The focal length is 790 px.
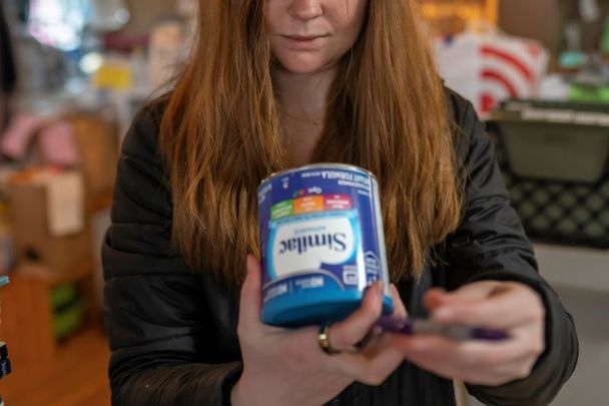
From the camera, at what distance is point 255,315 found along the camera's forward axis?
70 centimetres

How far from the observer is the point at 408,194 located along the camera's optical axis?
0.95 meters

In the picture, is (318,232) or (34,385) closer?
(318,232)

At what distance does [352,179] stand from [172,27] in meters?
2.33

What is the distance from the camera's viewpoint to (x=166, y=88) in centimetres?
120

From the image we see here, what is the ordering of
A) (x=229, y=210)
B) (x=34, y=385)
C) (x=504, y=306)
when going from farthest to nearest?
(x=34, y=385)
(x=229, y=210)
(x=504, y=306)

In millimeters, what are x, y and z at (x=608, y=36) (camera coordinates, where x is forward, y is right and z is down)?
(3277, 1268, -694)

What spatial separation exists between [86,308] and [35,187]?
590 millimetres

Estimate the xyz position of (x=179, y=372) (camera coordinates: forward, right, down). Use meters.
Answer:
(0.90, -0.14, 0.19)

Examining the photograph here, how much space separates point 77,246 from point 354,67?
7.17 feet

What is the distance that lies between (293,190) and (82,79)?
3142mm

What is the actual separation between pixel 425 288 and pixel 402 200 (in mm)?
126

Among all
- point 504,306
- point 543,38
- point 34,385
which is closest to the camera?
point 504,306

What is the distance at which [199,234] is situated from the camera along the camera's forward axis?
931 millimetres

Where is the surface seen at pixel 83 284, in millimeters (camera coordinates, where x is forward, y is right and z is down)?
(3104, -872, 321)

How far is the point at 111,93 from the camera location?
309 cm

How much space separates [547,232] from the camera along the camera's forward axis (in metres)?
1.32

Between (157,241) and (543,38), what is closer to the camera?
(157,241)

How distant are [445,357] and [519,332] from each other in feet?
0.28

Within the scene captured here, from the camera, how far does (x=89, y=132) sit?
9.64 feet

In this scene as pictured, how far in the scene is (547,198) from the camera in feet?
4.32

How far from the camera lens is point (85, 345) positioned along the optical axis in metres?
2.97

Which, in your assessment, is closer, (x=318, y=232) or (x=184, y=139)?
(x=318, y=232)
